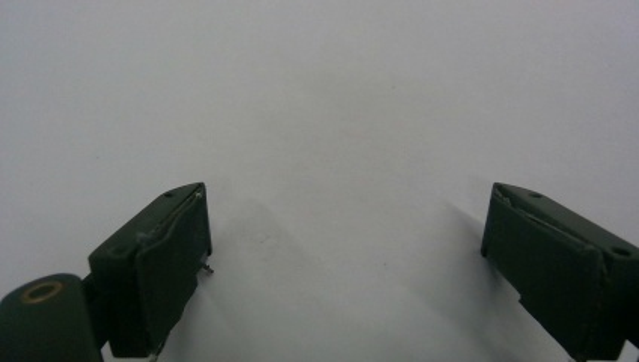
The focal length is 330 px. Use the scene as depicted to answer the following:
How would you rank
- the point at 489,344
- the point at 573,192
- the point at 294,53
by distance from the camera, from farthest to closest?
the point at 294,53 → the point at 573,192 → the point at 489,344

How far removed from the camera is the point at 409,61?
5.49 inches

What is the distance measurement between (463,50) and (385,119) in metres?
0.05

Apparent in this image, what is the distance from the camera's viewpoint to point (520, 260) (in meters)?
0.07

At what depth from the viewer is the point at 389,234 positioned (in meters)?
0.10

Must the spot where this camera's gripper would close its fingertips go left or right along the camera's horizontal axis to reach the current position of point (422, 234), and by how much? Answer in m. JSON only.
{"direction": "right", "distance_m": 0.024}

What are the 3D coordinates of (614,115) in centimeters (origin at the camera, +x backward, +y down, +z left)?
(-12.5, -2.5, -11.4)

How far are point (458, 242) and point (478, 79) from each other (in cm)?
7.2

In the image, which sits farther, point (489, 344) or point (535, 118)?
point (535, 118)

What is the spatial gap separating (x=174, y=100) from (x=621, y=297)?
0.14 m

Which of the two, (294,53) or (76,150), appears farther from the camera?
(294,53)

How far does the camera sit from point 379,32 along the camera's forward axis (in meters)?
0.15

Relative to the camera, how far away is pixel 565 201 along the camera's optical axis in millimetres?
109

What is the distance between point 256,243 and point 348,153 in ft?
0.15

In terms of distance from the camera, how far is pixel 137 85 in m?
0.13

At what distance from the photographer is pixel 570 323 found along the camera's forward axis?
61 millimetres

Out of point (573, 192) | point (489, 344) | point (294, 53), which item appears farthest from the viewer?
point (294, 53)

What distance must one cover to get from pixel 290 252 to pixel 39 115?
0.12 meters

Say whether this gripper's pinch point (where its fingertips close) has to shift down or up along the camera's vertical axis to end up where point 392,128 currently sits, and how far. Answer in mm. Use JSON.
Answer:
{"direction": "up", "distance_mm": 26}

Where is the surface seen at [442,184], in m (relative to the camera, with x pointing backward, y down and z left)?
(-0.112, 0.001, -0.042)

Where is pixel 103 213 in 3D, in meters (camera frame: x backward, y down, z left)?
(-0.109, 0.011, 0.072)

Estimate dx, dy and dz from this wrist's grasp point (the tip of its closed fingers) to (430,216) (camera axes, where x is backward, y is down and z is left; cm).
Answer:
(0.6, 0.5, -2.7)

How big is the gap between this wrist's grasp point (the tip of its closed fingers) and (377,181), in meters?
0.01

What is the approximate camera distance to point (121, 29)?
0.494 ft

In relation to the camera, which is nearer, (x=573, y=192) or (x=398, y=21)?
(x=573, y=192)

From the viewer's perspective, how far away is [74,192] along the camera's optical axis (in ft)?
0.37

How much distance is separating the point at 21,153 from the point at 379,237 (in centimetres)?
13.3
